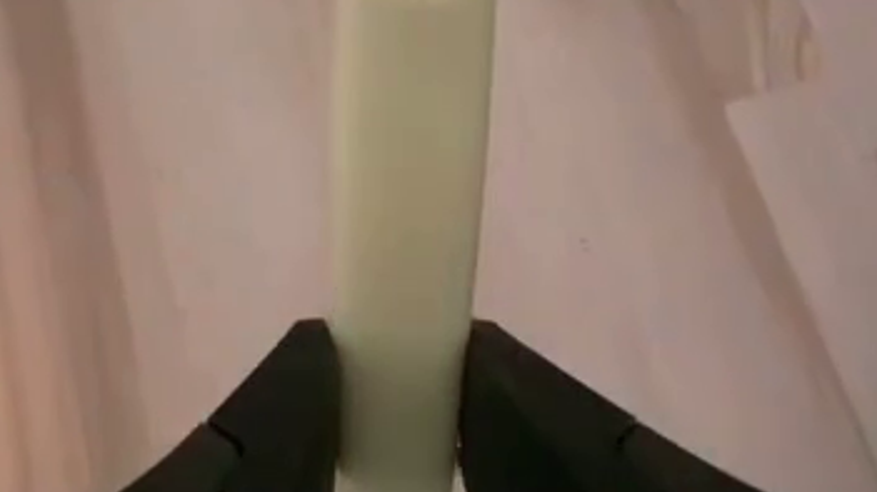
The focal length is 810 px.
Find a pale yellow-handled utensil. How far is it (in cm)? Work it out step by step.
Location: (411, 218)
Edge pixels: (336, 282), (474, 288)
Span in pixels = √((474 − 336)² + (288 − 282)²) = 138 px
Physical span ≈ 1.7 cm
Distance = focal length × physical span / span in pixels = 810 × 1.7 / 138 = 10.0 cm
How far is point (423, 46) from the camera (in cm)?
9.0
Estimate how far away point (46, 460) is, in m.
0.316
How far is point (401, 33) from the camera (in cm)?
9.0
